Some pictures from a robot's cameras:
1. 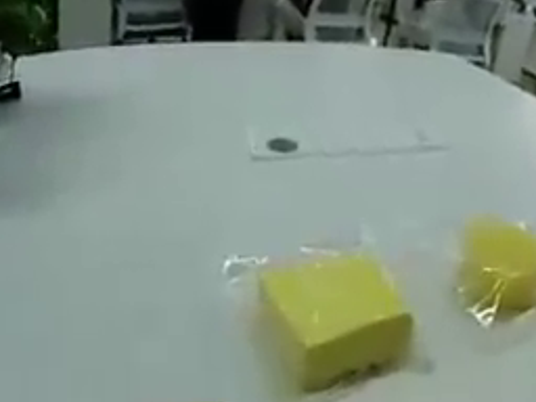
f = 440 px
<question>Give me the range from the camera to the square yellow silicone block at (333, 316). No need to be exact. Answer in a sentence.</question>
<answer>I'd say 0.27 m.</answer>
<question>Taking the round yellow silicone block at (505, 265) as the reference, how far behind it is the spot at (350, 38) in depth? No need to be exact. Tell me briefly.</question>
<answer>2.40 m.</answer>
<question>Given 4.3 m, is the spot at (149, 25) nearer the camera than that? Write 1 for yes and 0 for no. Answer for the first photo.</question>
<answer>1</answer>
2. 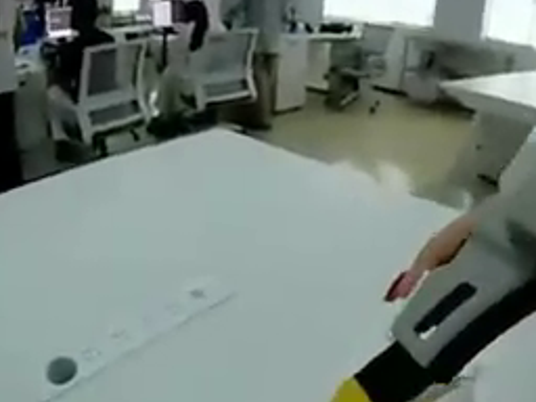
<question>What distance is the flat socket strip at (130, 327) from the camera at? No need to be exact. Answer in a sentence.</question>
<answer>The depth is 0.52 m.</answer>
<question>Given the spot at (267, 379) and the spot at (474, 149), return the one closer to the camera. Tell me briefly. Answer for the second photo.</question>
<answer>The spot at (267, 379), I think.</answer>
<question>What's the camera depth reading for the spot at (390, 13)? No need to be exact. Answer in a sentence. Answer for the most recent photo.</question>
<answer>It's about 4.91 m away.</answer>
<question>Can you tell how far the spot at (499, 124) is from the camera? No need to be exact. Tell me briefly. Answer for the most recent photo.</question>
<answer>2.83 m, roughly.</answer>
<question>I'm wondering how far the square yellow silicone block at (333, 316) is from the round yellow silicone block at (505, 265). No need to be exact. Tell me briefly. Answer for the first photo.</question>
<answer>Looks like 0.16 m.</answer>
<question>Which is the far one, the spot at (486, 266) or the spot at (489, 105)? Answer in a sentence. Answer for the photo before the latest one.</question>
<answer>It's the spot at (489, 105).</answer>
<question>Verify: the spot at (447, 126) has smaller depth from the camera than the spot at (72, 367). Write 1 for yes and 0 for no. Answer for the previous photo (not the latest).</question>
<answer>0</answer>
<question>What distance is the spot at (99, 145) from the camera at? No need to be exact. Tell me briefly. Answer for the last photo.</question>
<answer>2.65 m from the camera.</answer>
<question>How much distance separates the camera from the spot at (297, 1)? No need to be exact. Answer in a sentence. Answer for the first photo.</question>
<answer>I'd say 2.75 m.</answer>
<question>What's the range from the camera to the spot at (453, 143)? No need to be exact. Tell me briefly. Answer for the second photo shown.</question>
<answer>Approximately 3.62 m.</answer>
